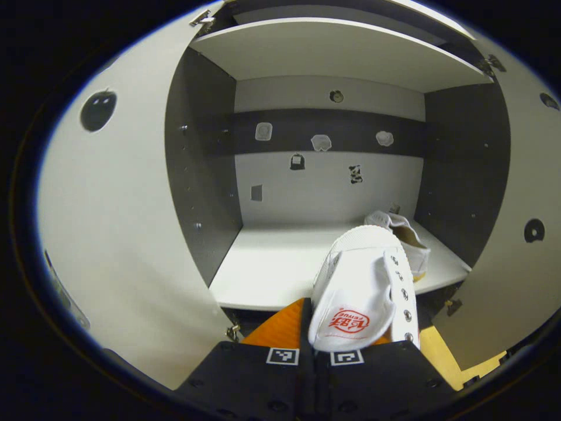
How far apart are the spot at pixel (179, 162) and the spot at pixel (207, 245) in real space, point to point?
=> Approx. 6.0 inches.
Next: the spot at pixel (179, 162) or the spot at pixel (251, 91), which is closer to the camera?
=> The spot at pixel (179, 162).
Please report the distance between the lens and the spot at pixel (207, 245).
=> Approx. 11.2 inches.
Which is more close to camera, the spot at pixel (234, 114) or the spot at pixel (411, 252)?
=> The spot at pixel (411, 252).
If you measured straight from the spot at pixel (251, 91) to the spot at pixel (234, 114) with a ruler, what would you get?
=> Approx. 2.9 inches.
